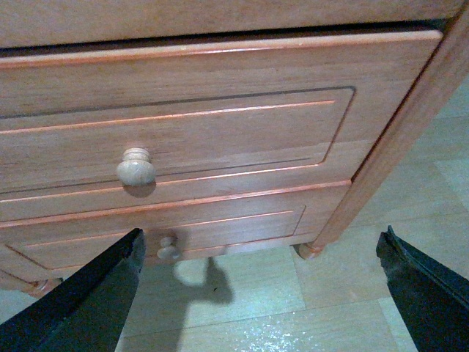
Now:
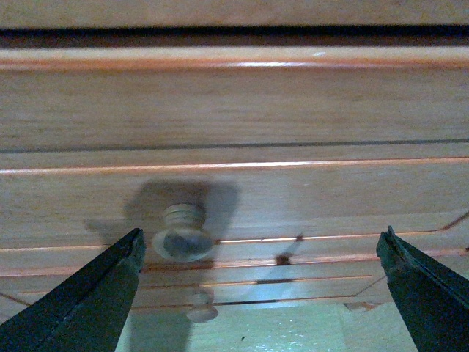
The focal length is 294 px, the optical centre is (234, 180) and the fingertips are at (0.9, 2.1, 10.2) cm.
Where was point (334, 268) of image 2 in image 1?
[259, 203]
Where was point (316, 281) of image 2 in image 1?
[252, 218]
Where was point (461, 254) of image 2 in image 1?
[348, 184]
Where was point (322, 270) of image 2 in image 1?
[251, 206]
